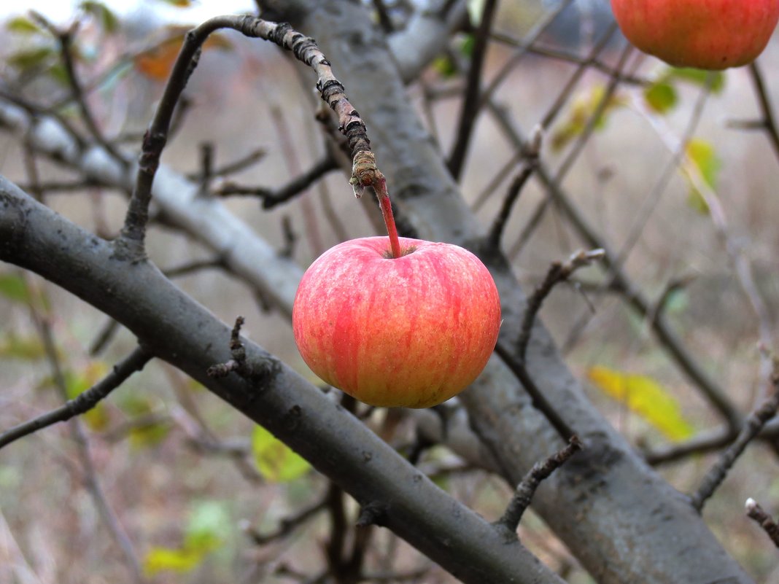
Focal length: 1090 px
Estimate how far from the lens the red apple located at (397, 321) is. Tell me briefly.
13.0 inches or so.
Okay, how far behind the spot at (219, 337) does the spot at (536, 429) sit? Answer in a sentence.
It's 3.7 inches farther away.
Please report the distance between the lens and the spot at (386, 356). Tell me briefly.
About 13.1 inches.
